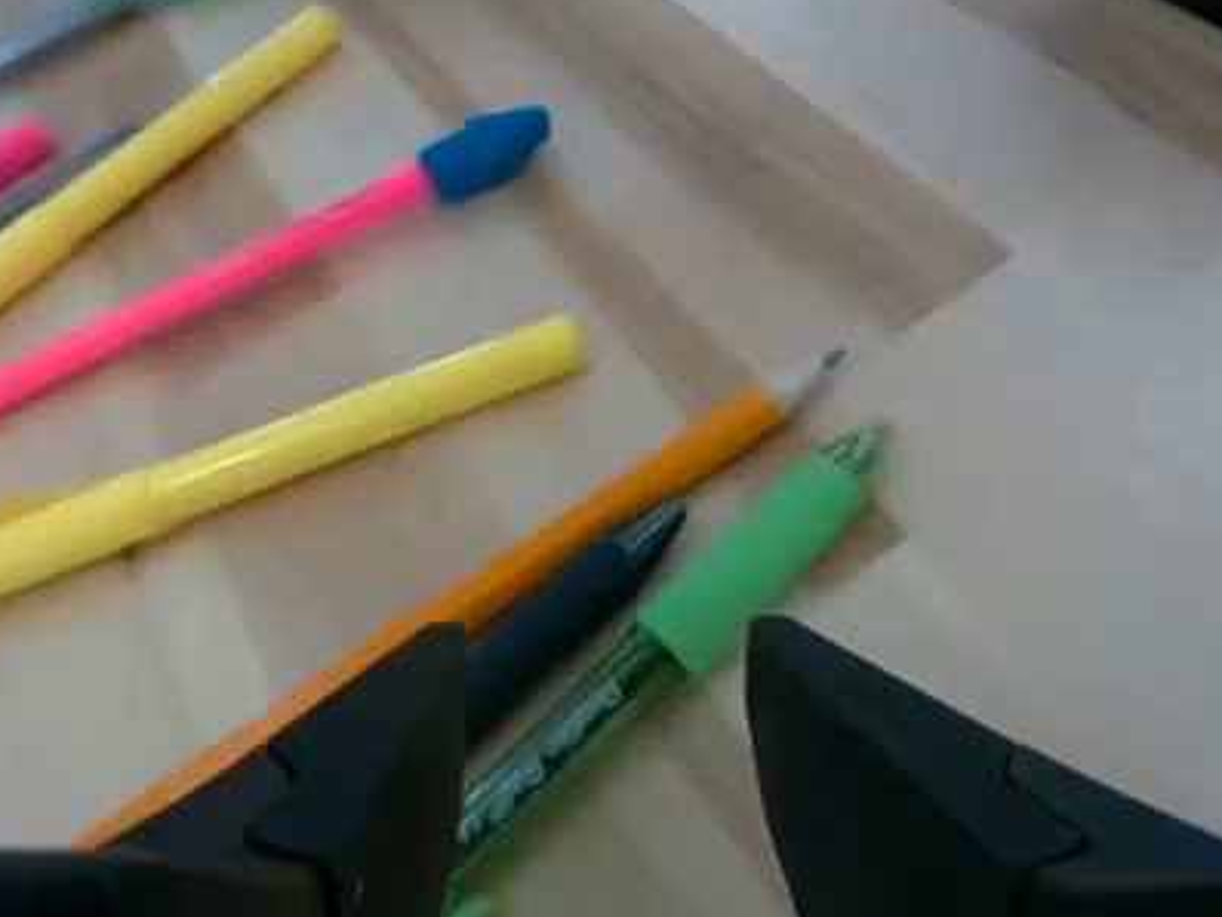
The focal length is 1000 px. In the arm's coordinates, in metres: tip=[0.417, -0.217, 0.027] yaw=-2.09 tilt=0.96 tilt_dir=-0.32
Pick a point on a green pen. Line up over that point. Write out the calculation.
Green pen: pixel (715, 586)
Going straight down, the gripper lands at: (654, 752)
Offset right in the picture: about 0.011 m
Offset up in the picture: about 0.019 m
Picture right, in the arm's axes = (cos(yaw), sin(yaw)) = (cos(-2.09), sin(-2.09)) = (-0.496, -0.868)
Picture up, in the arm's axes = (-sin(yaw), cos(yaw)) = (0.868, -0.496)
Move = offset right * picture right + offset up * picture up = 0.011 * (-0.496, -0.868) + 0.019 * (0.868, -0.496) = (0.011, -0.019) m
Goal = tip + move = (0.417, -0.217) + (0.011, -0.019) = (0.428, -0.236) m
Distance to move = sqrt(0.011^2 + (-0.019)^2) = 0.022 m
Already lined up (within 0.02 m)? 0.022 >= 0.02, so no
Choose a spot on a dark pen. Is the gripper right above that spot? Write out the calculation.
Dark pen: pixel (561, 616)
Going straight down, the gripper lands at: (654, 752)
Offset right in the picture: about -0.011 m
Offset up in the picture: about 0.019 m
Picture right, in the arm's axes = (cos(yaw), sin(yaw)) = (cos(-2.09), sin(-2.09)) = (-0.496, -0.868)
Picture up, in the arm's axes = (-sin(yaw), cos(yaw)) = (0.868, -0.496)
Move = offset right * picture right + offset up * picture up = -0.011 * (-0.496, -0.868) + 0.019 * (0.868, -0.496) = (0.022, 0.000) m
Goal = tip + move = (0.417, -0.217) + (0.022, 0.000) = (0.439, -0.217) m
Distance to move = sqrt(0.022^2 + 0.000^2) = 0.022 m
Lined up (within 0.02 m)? 0.022 >= 0.02, so no
